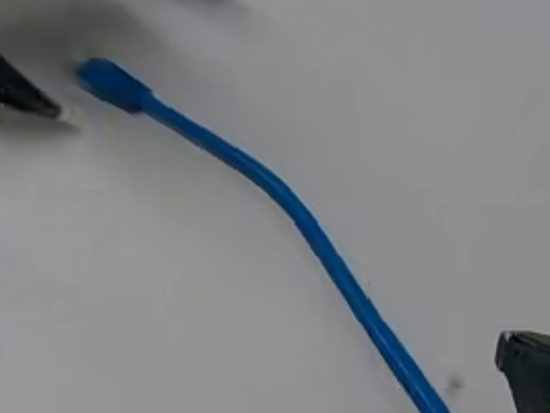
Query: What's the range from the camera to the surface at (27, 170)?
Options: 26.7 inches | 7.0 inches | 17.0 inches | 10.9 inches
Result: 10.9 inches
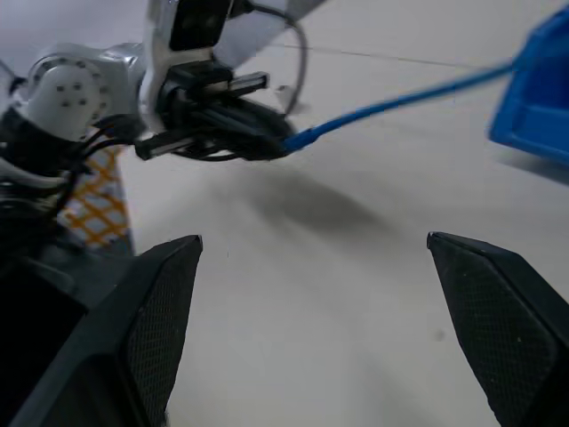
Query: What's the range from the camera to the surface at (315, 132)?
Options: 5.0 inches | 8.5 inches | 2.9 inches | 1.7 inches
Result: 8.5 inches
